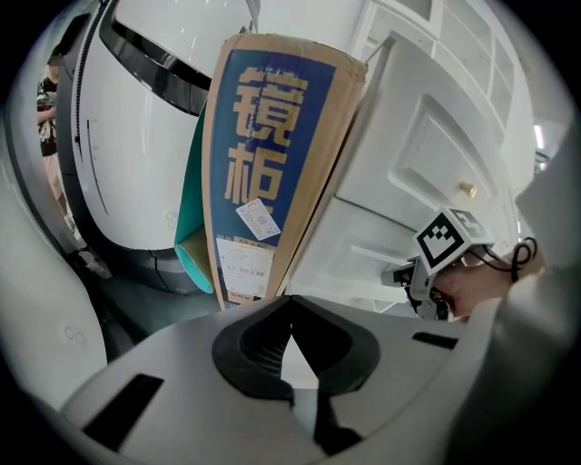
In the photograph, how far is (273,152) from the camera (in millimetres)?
132

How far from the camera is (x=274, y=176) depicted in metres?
0.148

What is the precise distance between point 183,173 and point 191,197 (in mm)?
95

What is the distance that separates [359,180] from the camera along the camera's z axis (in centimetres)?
15.0

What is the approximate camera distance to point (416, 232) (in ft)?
0.622

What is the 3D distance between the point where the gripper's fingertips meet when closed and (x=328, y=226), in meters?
0.124

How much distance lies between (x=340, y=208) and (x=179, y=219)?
0.277 metres

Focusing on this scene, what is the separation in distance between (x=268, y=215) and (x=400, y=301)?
475mm

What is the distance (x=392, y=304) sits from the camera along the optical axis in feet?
1.202

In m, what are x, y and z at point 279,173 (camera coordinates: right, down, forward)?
(-0.012, -0.064, 0.146)

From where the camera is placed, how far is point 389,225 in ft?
0.620

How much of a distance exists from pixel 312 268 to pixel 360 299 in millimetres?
391

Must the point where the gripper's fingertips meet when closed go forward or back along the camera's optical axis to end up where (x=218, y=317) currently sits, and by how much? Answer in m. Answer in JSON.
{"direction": "back", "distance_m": 0.040}

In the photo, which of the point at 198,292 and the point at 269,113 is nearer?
the point at 269,113

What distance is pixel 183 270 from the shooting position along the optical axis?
1.131 feet

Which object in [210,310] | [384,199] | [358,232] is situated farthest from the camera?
[210,310]

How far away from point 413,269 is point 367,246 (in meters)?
0.087

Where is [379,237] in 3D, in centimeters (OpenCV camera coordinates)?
(15.1, 1.1, 20.5)

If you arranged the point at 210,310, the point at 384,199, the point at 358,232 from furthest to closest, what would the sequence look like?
the point at 210,310
the point at 358,232
the point at 384,199

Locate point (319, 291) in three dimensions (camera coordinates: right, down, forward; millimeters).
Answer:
(72, 148, 318)

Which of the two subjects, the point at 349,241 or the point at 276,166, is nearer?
the point at 276,166

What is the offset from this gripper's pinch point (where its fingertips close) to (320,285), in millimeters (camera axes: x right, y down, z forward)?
(63, 75, 194)

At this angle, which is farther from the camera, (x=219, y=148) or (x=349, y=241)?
(x=349, y=241)

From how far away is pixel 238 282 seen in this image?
0.293 m

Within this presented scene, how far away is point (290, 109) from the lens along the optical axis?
10.5cm

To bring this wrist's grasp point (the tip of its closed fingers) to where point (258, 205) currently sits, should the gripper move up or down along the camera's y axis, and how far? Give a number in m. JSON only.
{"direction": "up", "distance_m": 0.086}

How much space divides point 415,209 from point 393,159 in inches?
3.38
